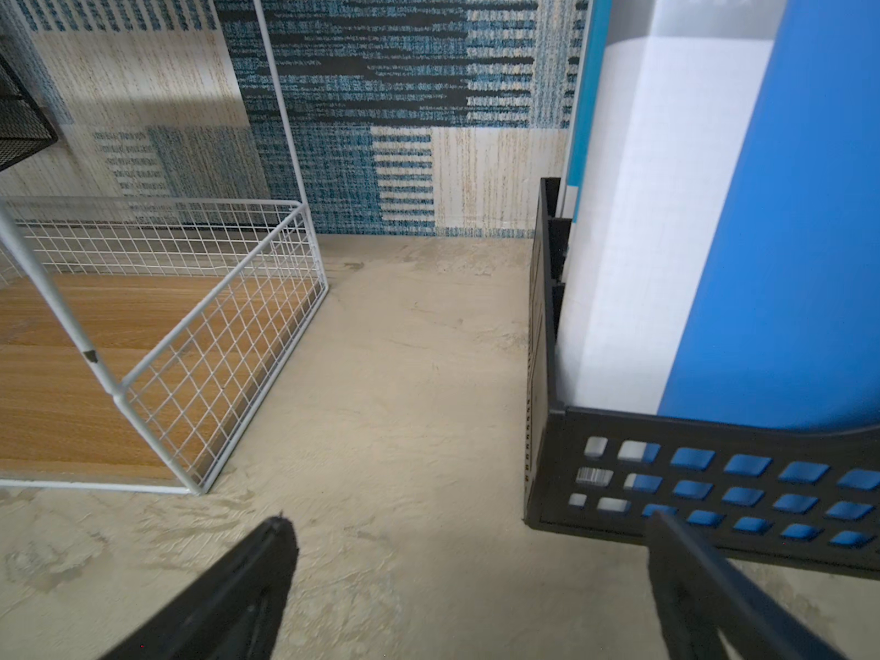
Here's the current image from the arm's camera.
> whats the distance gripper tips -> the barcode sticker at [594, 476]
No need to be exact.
That's about 10cm.
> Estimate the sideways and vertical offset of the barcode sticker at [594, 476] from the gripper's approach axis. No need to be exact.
Move the gripper 6cm right and 5cm down.
